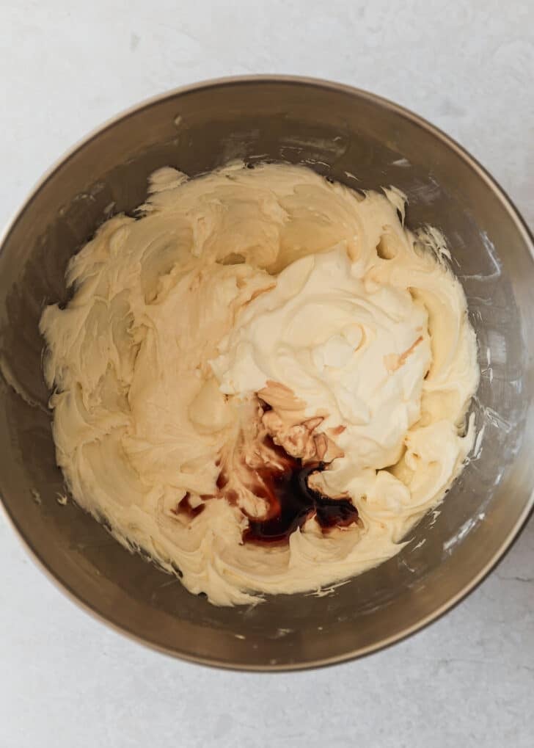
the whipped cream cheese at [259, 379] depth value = 44 cm.
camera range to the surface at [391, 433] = 42 cm.
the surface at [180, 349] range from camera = 44 cm.
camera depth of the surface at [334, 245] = 43 cm.
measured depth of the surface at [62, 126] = 42 cm.
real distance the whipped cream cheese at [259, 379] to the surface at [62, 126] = 13 cm.
